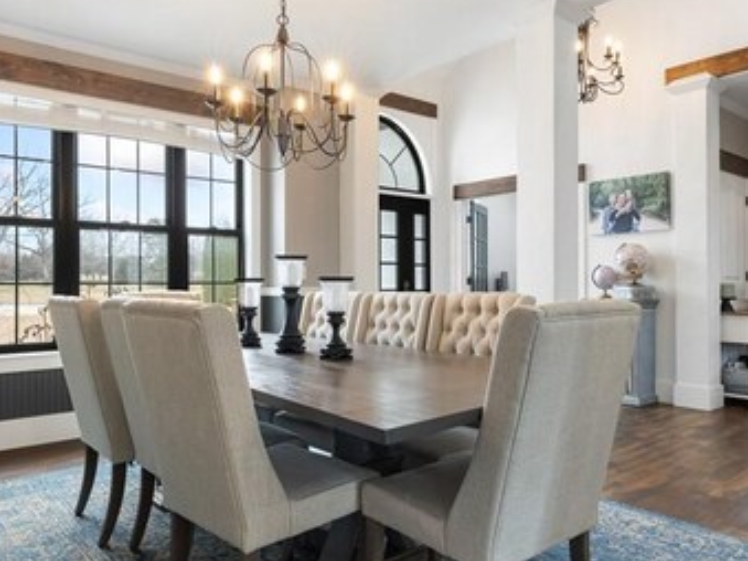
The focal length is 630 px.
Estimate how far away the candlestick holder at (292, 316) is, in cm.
304.9
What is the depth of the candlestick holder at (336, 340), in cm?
282.5
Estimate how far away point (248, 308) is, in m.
3.373
